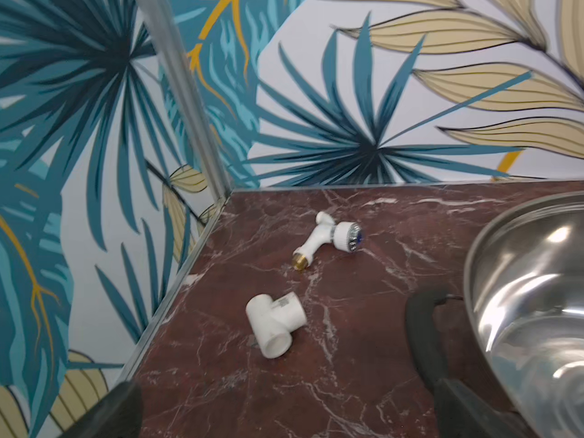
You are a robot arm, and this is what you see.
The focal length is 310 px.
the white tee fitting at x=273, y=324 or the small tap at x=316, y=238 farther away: the small tap
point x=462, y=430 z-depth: 8 cm
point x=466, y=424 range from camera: 8 cm
